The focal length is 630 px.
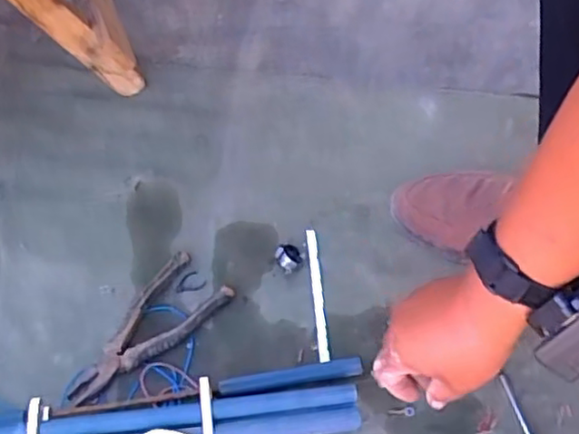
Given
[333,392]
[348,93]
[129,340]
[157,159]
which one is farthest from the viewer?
[348,93]

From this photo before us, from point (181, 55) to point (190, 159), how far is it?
144 mm

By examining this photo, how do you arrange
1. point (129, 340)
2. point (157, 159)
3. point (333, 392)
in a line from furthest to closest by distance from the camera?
point (157, 159) → point (129, 340) → point (333, 392)

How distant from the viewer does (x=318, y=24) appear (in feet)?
2.538

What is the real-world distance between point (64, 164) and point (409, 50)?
0.420 meters

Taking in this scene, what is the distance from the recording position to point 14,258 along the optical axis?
602mm

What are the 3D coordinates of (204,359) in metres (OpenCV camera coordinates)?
(-0.076, 0.128, 0.567)

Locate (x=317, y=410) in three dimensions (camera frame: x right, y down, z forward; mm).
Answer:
(22, 154, 503)

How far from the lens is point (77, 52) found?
2.057 feet

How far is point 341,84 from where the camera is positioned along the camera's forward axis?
73.4 cm

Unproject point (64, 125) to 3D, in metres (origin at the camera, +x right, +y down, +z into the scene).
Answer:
(-0.243, -0.099, 0.678)

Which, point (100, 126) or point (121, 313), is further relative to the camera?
point (100, 126)

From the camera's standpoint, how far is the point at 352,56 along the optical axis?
2.491ft

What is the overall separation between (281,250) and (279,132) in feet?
0.477

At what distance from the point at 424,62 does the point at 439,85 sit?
0.128ft

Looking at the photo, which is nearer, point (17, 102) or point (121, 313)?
point (121, 313)

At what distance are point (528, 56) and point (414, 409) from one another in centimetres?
43.6

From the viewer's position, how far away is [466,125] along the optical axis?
69.9cm

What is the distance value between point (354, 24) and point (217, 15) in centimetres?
17.0

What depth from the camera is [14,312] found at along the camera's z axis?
1.887 ft

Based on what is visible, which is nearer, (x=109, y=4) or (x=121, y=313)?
(x=121, y=313)

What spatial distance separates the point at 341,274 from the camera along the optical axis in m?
0.620

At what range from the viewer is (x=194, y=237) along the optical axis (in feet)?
2.040
